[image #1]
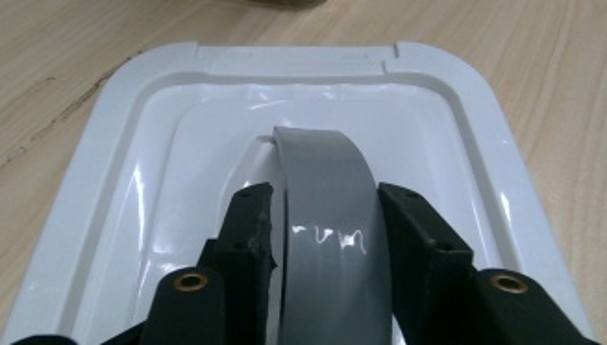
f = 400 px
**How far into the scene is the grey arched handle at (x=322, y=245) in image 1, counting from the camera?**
0.08 m

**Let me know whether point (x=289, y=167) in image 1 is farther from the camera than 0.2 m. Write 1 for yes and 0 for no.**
0

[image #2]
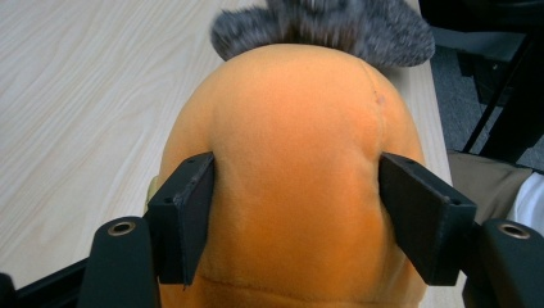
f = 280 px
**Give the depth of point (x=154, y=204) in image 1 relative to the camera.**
0.15 m

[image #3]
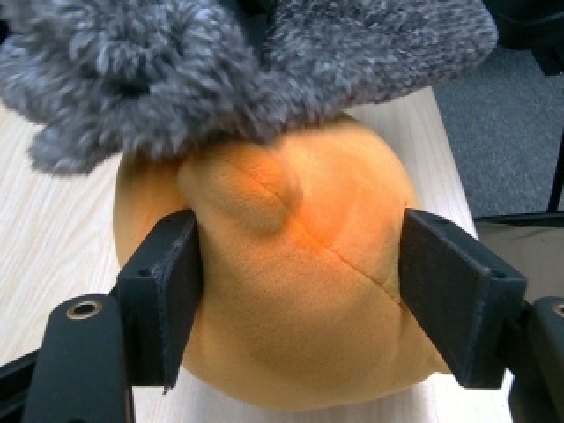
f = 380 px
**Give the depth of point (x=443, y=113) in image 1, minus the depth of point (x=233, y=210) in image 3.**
0.08 m

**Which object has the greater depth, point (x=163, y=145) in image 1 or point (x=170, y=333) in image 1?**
Point (x=163, y=145) in image 1

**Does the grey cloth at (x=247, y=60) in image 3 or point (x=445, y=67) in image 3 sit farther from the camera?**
Point (x=445, y=67) in image 3

